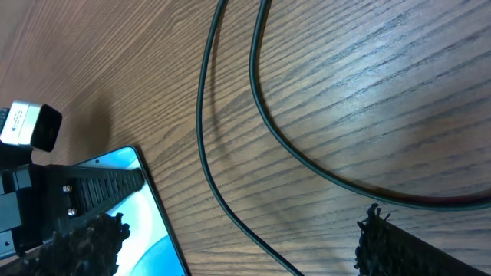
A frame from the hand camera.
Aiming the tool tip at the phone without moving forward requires 0.097 m left and 0.146 m down.
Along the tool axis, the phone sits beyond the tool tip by 0.111 m.
